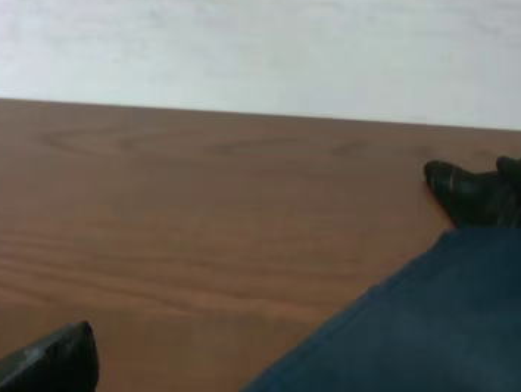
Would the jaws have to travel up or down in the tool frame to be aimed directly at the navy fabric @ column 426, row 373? down
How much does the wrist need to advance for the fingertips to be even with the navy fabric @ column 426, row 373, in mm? 139
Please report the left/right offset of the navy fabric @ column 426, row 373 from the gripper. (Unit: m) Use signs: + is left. -0.057
